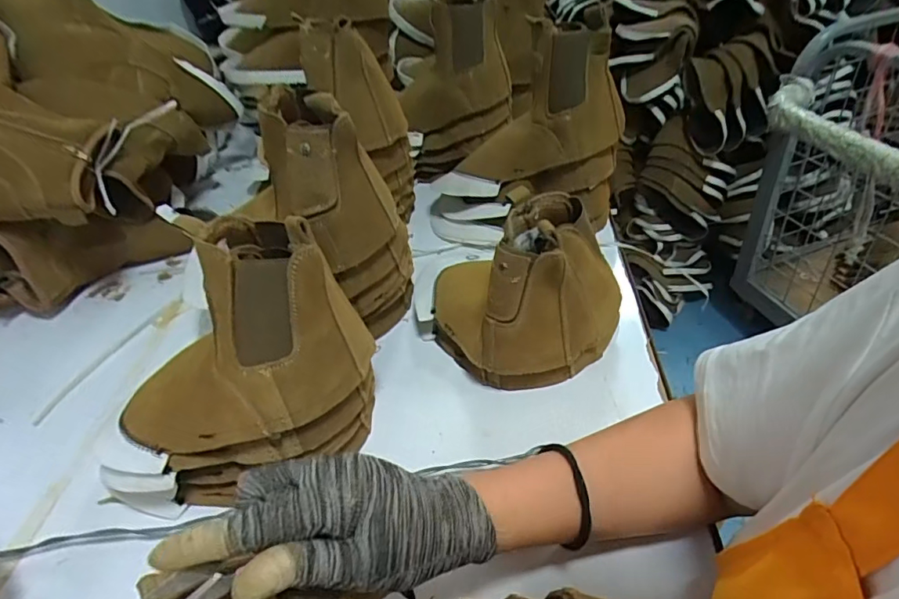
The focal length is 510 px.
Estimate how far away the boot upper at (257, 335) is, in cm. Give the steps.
Edges: (124, 407), (372, 405)
Actual span ≈ 19.5 cm
Span in the image = √((372 − 124)² + (407 − 405)²) = 248 px
Depth = focal length × actual span / span in the image = 510 × 19.5 / 248 = 40.1 cm
